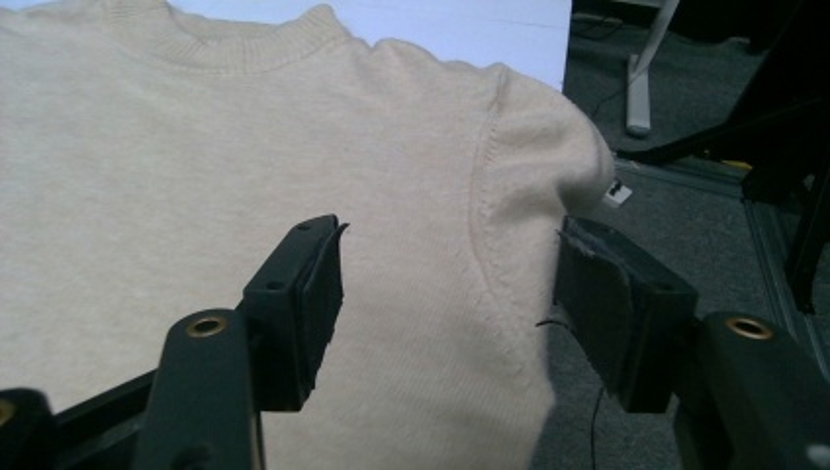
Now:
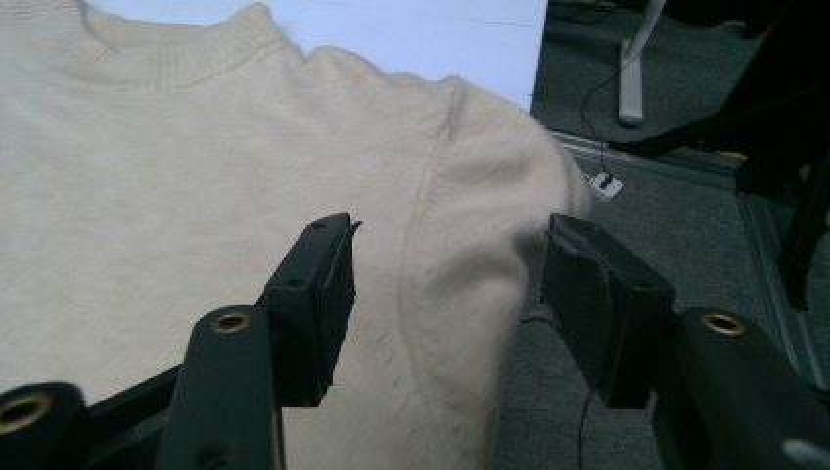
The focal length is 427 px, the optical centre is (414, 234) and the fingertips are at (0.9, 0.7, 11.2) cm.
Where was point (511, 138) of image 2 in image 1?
[549, 112]
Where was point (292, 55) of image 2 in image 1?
[359, 46]
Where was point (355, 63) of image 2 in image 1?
[415, 52]
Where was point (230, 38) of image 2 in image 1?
[302, 32]
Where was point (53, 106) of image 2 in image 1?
[161, 85]
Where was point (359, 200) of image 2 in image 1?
[427, 158]
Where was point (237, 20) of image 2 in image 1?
[307, 18]
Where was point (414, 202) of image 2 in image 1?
[473, 159]
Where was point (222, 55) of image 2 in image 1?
[296, 46]
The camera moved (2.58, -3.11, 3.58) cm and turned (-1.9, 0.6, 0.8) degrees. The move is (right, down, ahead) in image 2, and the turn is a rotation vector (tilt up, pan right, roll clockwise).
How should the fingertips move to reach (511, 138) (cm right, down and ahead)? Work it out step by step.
Same point in image 1: (549, 112)
Lens distortion: small
Corrected for the turn = (549, 112) rotated by (1.9, -0.6, -0.8) degrees = (544, 95)
Shift in y = 95 - 138 = -43 px
Pixels from centre = 95 - 234 = -139 px
Depth = (focal length * move down - pixels from centre * move ahead) / shift = (427 * (-3.11) - (-139) * 3.58) / (-43) = (-1327.97 - (-497.62)) / (-43) = -830.35 / (-43) = 19.3 cm
Right of the camera = (x - centre x) * depth / focal length = (511 - 414) * 19.3 / 427 = 4.4 cm
Down from the camera = (y - centre y) * depth / focal length = (138 - 234) * 19.3 / 427 = -4.3 cm
From the fingertips = (right, down, depth) - fingertips = (4.4, -4.3, 19.3) - (0.9, 0.7, 11.2) = (3.5, -5.0, 8.1) cm
Is that point where the fingertips would close? no
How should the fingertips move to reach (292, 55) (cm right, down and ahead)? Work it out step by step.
Same point in image 1: (359, 46)
Lens distortion: small
Corrected for the turn = (359, 46) rotated by (1.9, -0.6, -0.8) degrees = (351, 29)
Shift in x = 351 - 292 = 59 px
Pixels from centre = 351 - 414 = -63 px
Depth = (focal length * move right - pixels from centre * move ahead) / shift = (427 * 2.58 - (-63) * 3.58) / 59 = (1101.66 - (-225.54)) / 59 = 1327.2 / 59 = 22.5 cm
Right of the camera = (x - centre x) * depth / focal length = (292 - 414) * 22.5 / 427 = -6.4 cm
Down from the camera = (y - centre y) * depth / focal length = (55 - 234) * 22.5 / 427 = -9.4 cm
From the fingertips = (right, down, depth) - fingertips = (-6.4, -9.4, 22.5) - (0.9, 0.7, 11.2) = (-7.3, -10.1, 11.3) cm
Is that point where the fingertips would close? no
